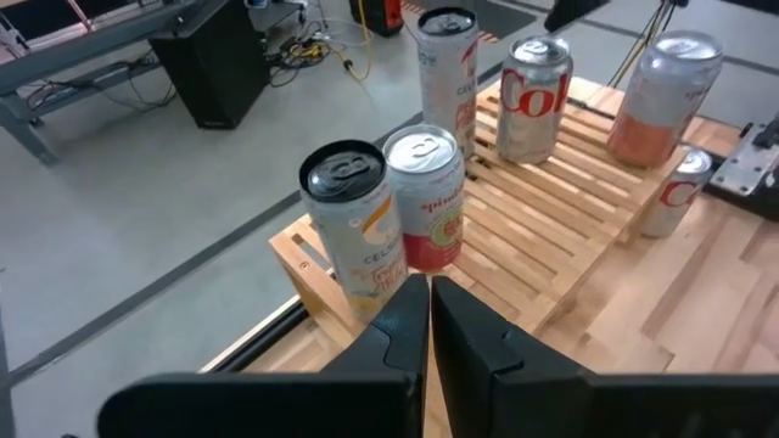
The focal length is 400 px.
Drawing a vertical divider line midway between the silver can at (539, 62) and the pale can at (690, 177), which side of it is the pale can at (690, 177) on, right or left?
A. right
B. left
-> A
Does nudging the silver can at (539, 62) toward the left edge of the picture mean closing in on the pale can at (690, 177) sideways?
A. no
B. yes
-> A
